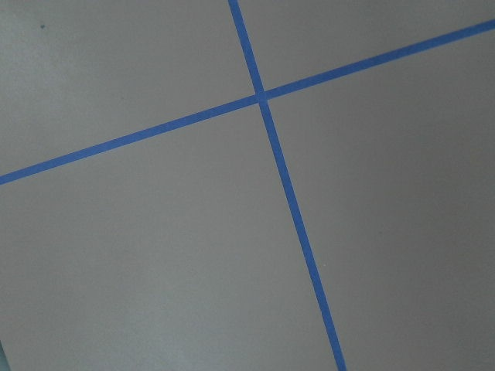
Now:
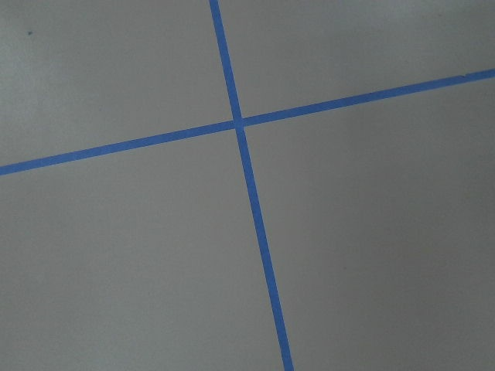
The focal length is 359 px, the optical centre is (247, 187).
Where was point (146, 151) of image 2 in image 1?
[172, 135]
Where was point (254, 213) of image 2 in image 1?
[285, 187]
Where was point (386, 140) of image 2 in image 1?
[419, 98]
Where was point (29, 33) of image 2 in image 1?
[42, 27]
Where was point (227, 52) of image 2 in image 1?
[242, 21]
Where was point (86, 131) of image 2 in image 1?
[112, 120]
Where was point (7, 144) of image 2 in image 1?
[41, 141]
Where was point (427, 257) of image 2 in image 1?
[466, 217]
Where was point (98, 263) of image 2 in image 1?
[142, 246]
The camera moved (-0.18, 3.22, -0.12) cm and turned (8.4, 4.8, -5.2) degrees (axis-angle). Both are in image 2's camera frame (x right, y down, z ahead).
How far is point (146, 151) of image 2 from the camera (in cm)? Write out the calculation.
Same point in image 1: (172, 135)
Lens distortion: small
Corrected for the turn = (172, 135) rotated by (-8.4, -4.8, 5.2) degrees = (144, 179)
Disparity in y = 179 - 151 = 28 px
Pixels from centre = 179 - 187 = -8 px
Depth = (focal length × move down - pixels from centre × move ahead) / disparity = (359 × 3.22 - (-8) × (-0.12)) / 28 = (1155.98 - 0.96) / 28 = 1155.02 / 28 = 41.3 cm
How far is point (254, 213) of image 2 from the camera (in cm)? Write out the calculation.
Same point in image 1: (285, 187)
Lens distortion: small
Corrected for the turn = (285, 187) rotated by (-8.4, -4.8, 5.2) degrees = (252, 242)
Disparity in y = 242 - 213 = 29 px
Pixels from centre = 242 - 187 = 55 px
Depth = (focal length × move down - pixels from centre × move ahead) / disparity = (359 × 3.22 - 55 × (-0.12)) / 29 = (1155.98 - (-6.6)) / 29 = 1162.58 / 29 = 40.1 cm
